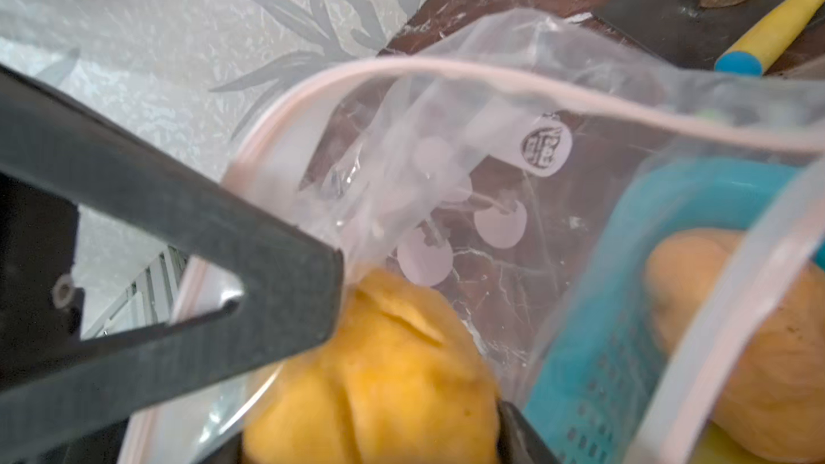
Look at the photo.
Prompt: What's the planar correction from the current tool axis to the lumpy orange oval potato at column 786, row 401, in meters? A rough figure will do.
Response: Right 0.15 m and down 0.03 m

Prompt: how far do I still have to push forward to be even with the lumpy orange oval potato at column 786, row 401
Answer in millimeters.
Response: 31 mm

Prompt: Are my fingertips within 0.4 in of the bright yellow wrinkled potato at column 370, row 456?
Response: No

